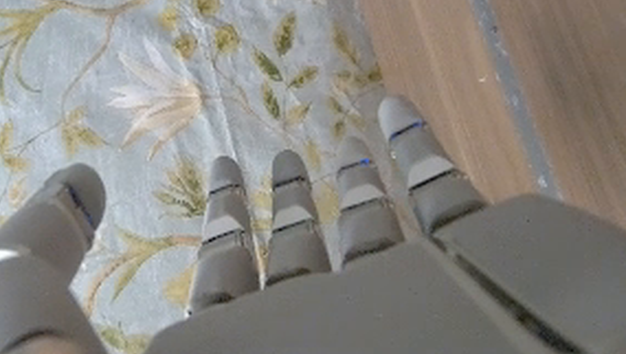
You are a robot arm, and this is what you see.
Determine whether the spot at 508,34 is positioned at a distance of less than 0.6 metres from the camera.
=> Yes
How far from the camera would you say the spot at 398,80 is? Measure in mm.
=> Approx. 463 millimetres
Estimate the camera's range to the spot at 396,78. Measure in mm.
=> Approx. 468 millimetres
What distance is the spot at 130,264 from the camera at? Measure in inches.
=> Approx. 17 inches
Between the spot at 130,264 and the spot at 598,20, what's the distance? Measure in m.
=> Approx. 0.39 metres
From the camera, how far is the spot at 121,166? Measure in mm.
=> Approx. 464 millimetres
